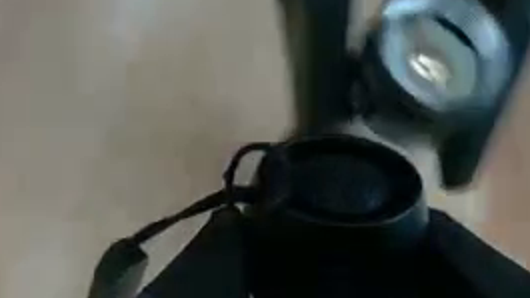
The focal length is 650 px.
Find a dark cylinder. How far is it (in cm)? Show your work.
Position in the image: (341, 211)
Opposite edges: (248, 232), (417, 251)
Apparent size = √((417 − 248)² + (251 − 232)²) = 170 px
Physical size ≈ 2.4 cm
Depth = focal length × physical size ÷ apparent size = 650 × 2.4 ÷ 170 = 9.2 cm
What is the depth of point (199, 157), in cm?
22.0
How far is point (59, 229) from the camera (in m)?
0.203
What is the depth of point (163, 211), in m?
0.211
